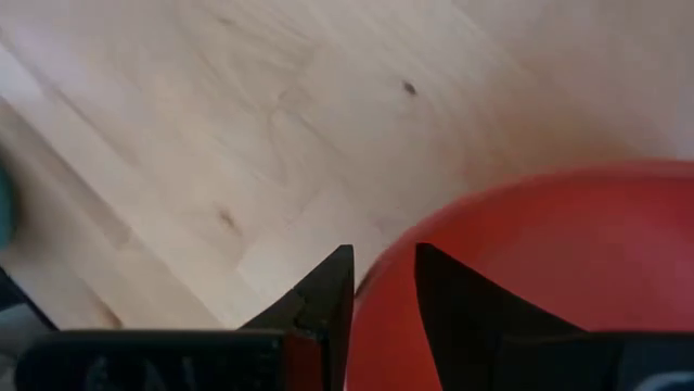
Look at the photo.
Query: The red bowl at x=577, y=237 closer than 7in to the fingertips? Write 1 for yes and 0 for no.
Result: 1
